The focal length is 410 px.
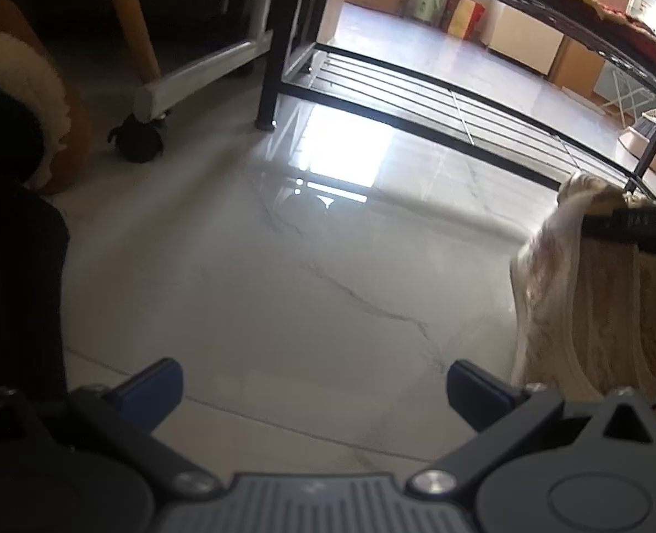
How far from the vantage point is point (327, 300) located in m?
0.28

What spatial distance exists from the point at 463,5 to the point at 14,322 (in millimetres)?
3065

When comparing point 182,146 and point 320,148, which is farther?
point 320,148

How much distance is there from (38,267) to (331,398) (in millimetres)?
190

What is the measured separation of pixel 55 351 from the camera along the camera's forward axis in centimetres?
18.5

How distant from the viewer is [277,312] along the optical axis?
26.5cm

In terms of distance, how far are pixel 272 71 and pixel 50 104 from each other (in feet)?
0.81

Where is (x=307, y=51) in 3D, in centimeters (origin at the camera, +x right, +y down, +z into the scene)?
(-2.9, -34.1, 58.7)

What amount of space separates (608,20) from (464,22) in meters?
2.58

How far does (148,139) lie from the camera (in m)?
0.34

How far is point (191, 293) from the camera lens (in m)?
0.26

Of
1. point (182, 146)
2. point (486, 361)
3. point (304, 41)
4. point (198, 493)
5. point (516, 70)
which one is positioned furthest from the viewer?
point (516, 70)

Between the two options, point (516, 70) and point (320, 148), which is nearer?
point (320, 148)

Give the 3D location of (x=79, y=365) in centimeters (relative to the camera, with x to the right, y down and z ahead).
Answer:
(-13.8, 5.6, 19.4)

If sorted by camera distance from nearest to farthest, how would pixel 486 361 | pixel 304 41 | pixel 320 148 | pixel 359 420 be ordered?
pixel 359 420 < pixel 486 361 < pixel 320 148 < pixel 304 41

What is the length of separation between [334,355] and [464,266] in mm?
170

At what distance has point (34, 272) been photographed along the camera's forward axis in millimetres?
192

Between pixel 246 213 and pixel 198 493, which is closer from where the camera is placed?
pixel 198 493

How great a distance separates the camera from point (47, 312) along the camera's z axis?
19.2cm

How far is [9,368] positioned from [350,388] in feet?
0.62

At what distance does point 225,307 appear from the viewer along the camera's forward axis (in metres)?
0.26

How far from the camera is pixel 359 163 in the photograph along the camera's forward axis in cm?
45.0

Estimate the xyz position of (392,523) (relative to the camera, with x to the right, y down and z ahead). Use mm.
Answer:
(10, 37, 50)
